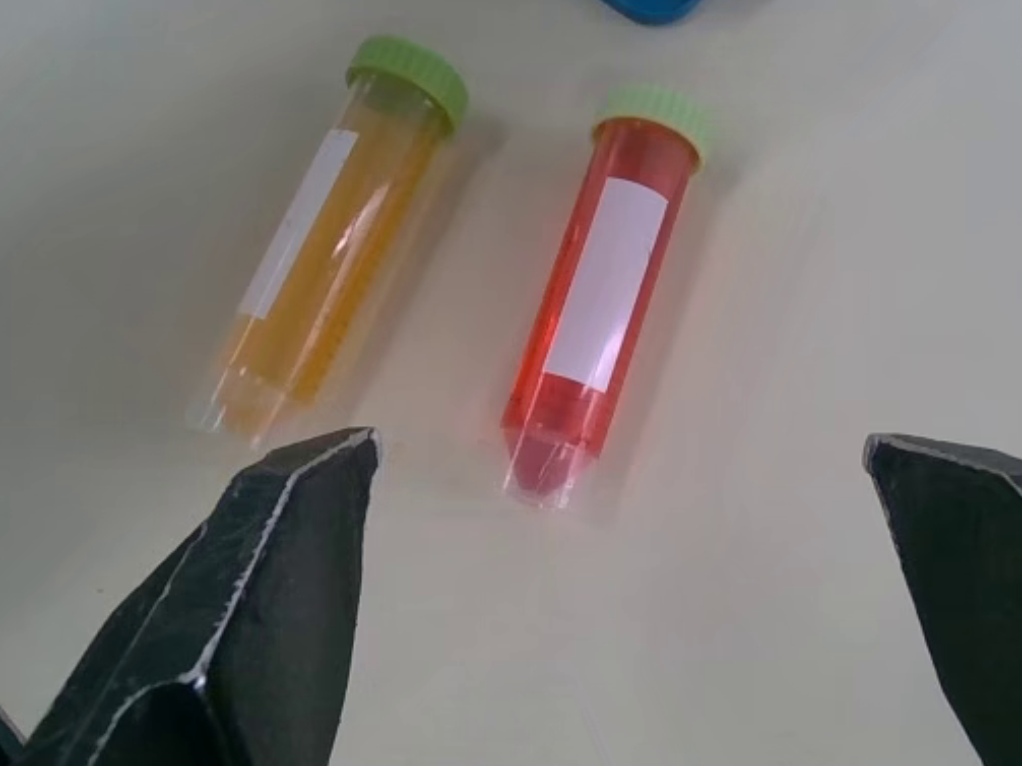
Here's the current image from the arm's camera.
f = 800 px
Q1. Seen from the camera, does reaching the red tube from its right put the hand between the green cap near 382,53 and the red tube?
A1. no

Q2. When the wrist drifts left in the image from above the green cap near 382,53, is it going toward or away from the red tube?
A2. away from

